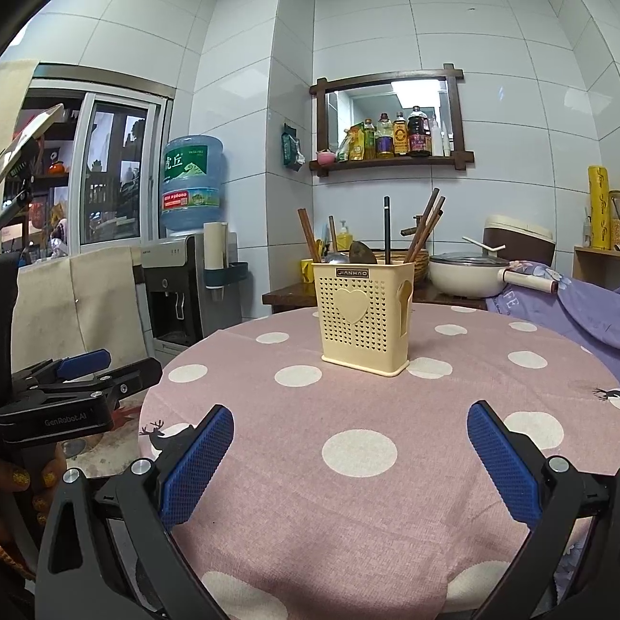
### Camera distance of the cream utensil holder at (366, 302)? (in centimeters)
39.6

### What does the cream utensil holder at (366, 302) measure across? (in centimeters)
13.6

